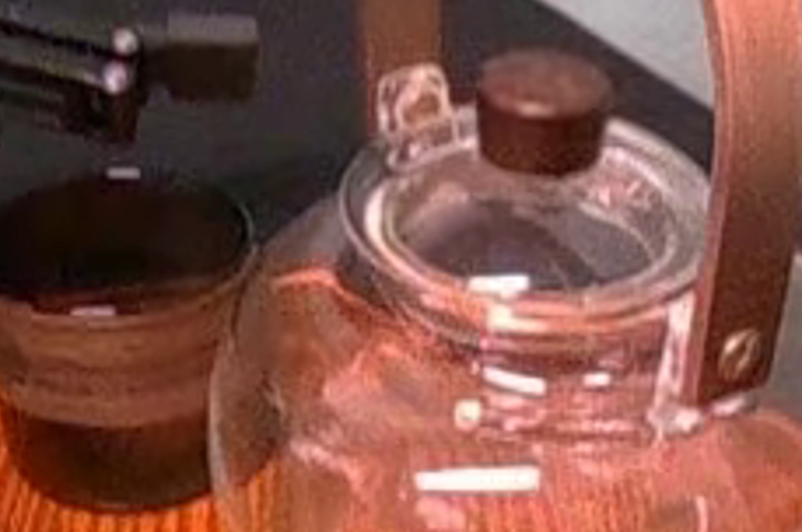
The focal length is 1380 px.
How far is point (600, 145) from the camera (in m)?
0.267
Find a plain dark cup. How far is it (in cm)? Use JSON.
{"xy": [68, 337], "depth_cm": 30.2}
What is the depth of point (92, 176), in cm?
34.9
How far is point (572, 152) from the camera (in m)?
0.262
